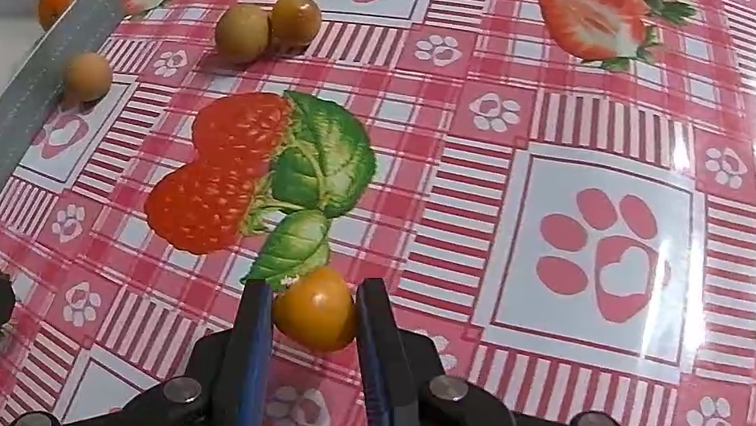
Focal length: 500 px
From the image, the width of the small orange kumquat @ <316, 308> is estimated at 1.8 cm.
